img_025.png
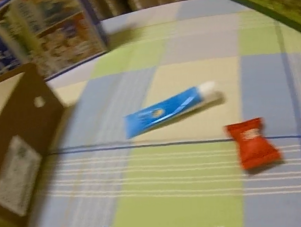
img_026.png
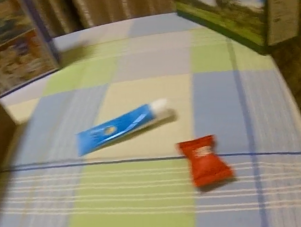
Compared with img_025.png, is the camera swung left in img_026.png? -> No
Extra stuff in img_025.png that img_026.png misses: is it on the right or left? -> Left
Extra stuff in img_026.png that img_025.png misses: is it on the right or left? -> Right
